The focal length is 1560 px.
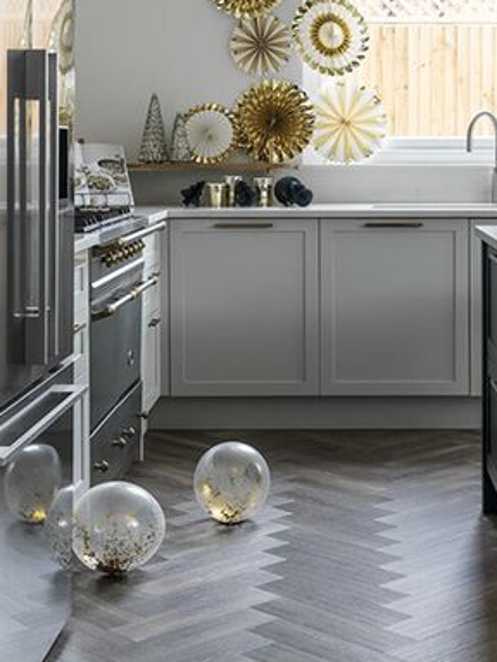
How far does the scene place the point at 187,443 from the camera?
6170 mm

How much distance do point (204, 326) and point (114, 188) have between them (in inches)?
45.5

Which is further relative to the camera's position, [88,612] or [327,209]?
[327,209]

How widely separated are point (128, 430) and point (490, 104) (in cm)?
270

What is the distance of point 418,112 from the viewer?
7.01m

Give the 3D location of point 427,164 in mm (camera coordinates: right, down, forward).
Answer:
(788, -732, 6909)

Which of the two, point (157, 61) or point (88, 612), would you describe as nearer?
point (88, 612)

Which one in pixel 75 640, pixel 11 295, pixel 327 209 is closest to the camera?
pixel 11 295

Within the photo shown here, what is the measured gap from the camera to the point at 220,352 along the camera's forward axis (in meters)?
6.45

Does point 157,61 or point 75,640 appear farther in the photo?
point 157,61

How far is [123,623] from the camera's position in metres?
3.61

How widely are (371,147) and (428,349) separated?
107 cm

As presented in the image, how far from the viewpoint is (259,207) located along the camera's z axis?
21.6 feet

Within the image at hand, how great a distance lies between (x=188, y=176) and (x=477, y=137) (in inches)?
50.9

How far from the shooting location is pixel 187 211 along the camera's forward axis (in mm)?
6437

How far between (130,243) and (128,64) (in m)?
2.02

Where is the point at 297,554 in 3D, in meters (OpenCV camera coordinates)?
(0.13, 0.62, 4.27)

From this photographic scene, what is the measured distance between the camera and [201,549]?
4.34 metres

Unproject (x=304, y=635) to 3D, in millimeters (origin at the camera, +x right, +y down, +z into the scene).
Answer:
(126, 691, 3496)

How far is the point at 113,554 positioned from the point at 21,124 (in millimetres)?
1345

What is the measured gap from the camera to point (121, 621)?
363cm

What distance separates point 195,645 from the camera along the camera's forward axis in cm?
342

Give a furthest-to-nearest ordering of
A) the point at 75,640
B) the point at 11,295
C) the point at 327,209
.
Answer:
the point at 327,209
the point at 75,640
the point at 11,295
